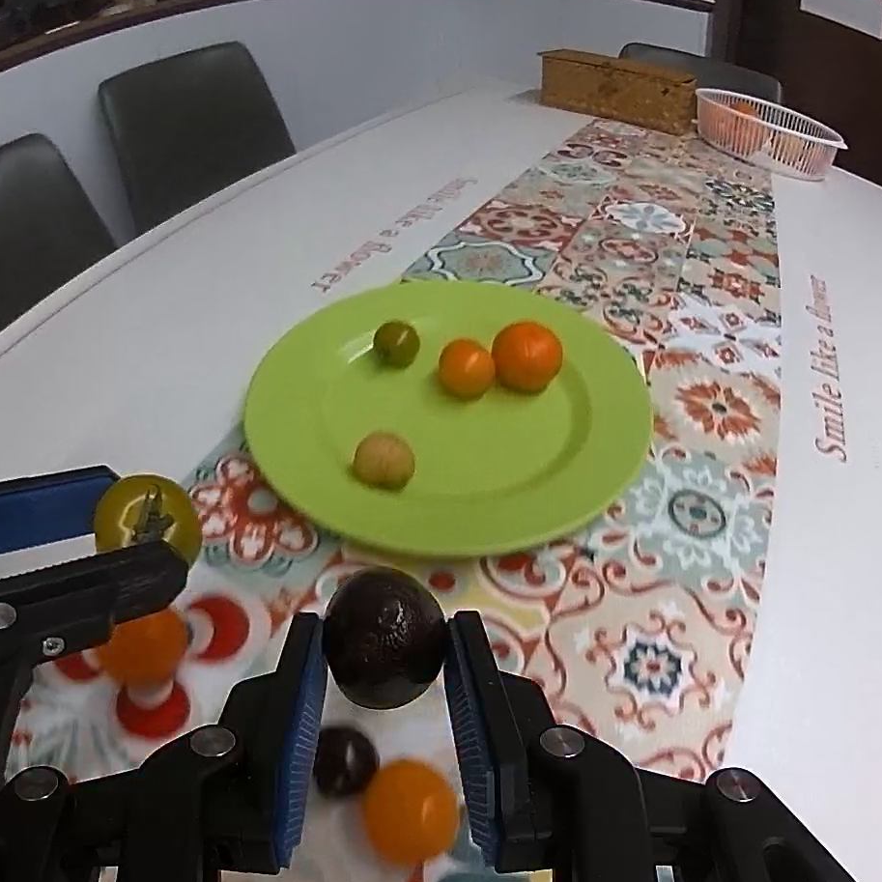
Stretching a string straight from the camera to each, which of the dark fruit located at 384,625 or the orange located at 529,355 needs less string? the dark fruit
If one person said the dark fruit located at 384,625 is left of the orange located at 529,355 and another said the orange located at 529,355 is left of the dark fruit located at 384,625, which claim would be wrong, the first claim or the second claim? the second claim
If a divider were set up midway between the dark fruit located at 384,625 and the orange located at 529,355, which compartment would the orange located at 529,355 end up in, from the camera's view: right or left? right
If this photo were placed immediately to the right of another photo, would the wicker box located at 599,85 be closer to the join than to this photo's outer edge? no
